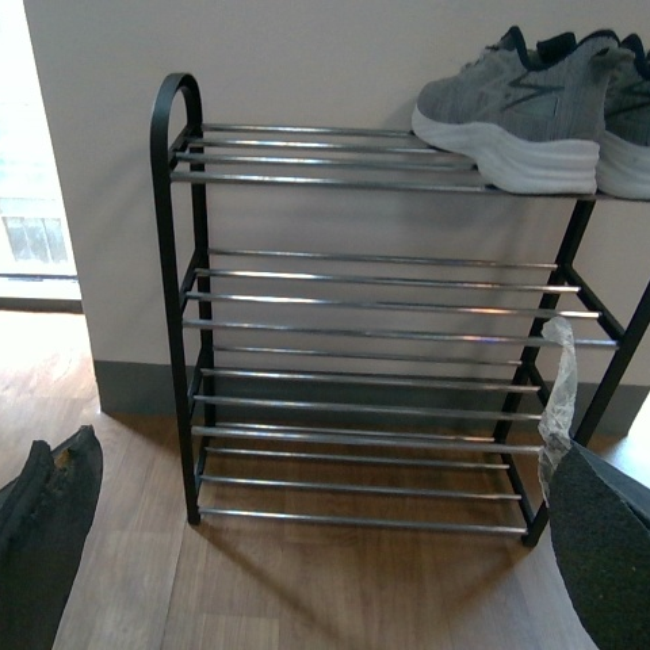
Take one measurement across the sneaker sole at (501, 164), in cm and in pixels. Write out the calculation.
Actual span ~ 3.9 cm
Edges: (498, 185), (508, 133)
Span in pixels = sqrt((508 - 498)**2 + (185 - 133)**2) = 53 px
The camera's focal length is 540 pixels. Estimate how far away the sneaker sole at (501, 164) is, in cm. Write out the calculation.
Depth = focal length * actual span / span in pixels = 540 * 3.9 / 53 = 39.7 cm
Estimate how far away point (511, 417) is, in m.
0.797
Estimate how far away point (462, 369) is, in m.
0.806
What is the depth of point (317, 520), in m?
0.689
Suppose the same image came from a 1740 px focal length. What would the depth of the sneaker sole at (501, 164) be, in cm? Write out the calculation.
Depth = focal length * actual span / span in pixels = 1740 * 3.9 / 53 = 128.0 cm
